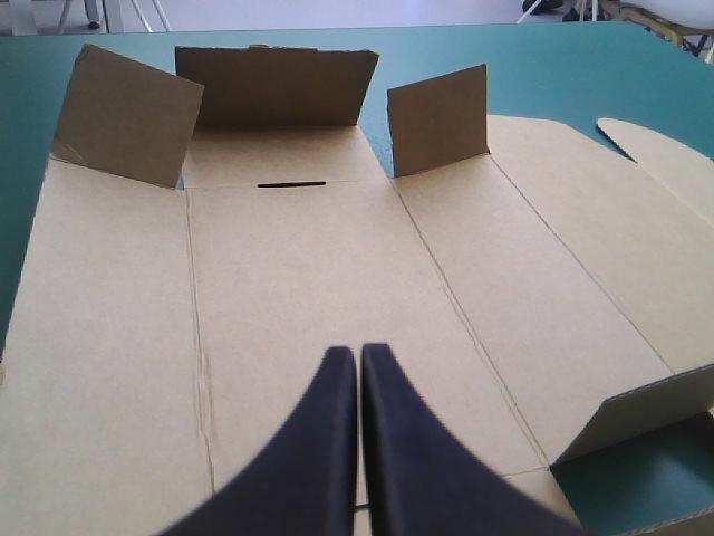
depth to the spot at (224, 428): 0.30 meters
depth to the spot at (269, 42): 0.72 meters
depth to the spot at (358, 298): 0.38 meters
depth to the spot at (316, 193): 0.47 meters
